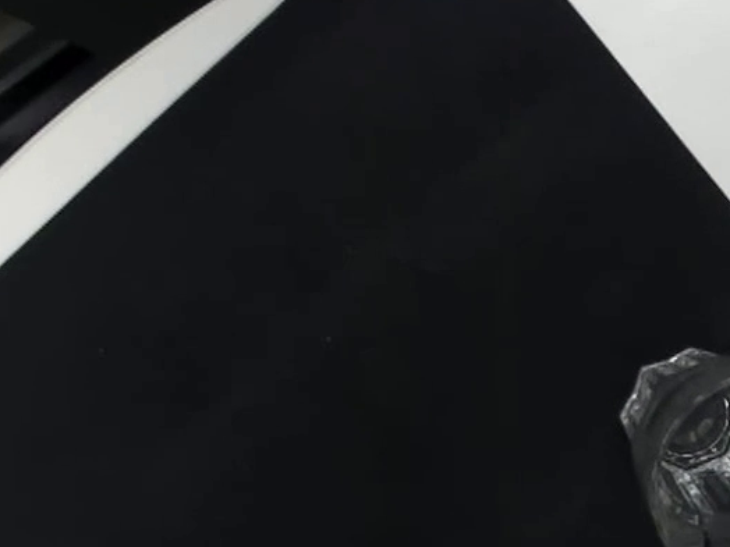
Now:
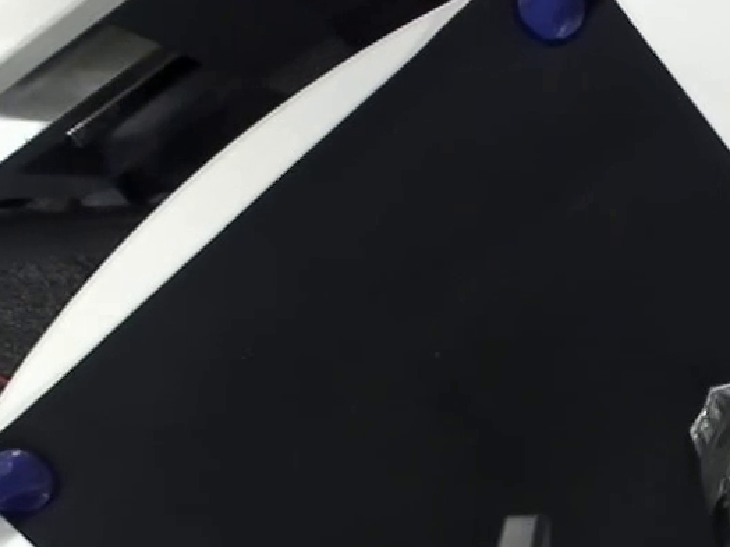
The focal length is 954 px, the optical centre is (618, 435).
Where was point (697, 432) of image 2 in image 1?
[627, 416]
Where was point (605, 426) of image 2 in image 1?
[525, 414]
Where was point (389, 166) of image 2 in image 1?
[264, 124]
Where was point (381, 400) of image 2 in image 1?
[266, 393]
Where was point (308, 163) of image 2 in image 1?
[169, 122]
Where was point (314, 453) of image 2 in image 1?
[191, 456]
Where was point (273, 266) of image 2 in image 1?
[133, 242]
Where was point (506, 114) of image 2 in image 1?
[397, 63]
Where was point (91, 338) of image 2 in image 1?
out of view
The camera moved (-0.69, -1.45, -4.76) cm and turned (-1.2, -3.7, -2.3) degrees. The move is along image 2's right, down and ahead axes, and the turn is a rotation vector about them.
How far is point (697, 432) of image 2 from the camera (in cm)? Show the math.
Match in image 1: (627, 416)
Lens distortion: small
With the camera's turn undone = (627, 416) rotated by (1.2, 3.7, 2.3) degrees = (690, 398)
Shift in y = 398 − 432 = -34 px
Pixels from centre = 398 − 435 = -37 px
Depth = (focal length × move down − pixels from centre × move ahead) ÷ shift = (954 × (-1.45) − (-37) × (-4.76)) ÷ (-34) = (-1383.3 − 176.12) ÷ (-34) = -1559.42 ÷ (-34) = 45.9 cm
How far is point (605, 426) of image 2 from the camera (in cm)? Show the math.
Match in image 1: (525, 414)
Lens distortion: small
With the camera's turn undone = (525, 414) rotated by (1.2, 3.7, 2.3) degrees = (588, 392)
Shift in y = 392 − 426 = -34 px
Pixels from centre = 392 − 435 = -43 px
Depth = (focal length × move down − pixels from centre × move ahead) ÷ shift = (954 × (-1.45) − (-43) × (-4.76)) ÷ (-34) = (-1383.3 − 204.68) ÷ (-34) = -1587.98 ÷ (-34) = 46.7 cm
